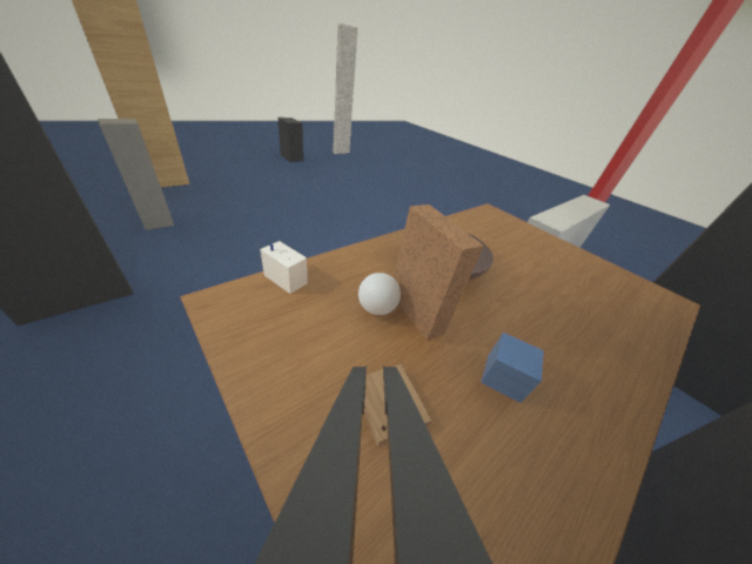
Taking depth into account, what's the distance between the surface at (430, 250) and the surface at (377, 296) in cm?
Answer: approximately 10 centimetres
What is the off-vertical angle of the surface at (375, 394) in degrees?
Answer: approximately 90°
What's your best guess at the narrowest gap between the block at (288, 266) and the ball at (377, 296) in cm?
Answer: approximately 10 centimetres
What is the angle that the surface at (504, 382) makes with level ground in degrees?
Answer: approximately 90°
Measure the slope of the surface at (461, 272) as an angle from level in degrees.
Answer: approximately 90°
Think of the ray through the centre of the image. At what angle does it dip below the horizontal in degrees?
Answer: approximately 39°
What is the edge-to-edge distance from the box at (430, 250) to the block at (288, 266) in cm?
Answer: approximately 15 centimetres
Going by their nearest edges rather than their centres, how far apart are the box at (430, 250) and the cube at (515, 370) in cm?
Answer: approximately 7 centimetres
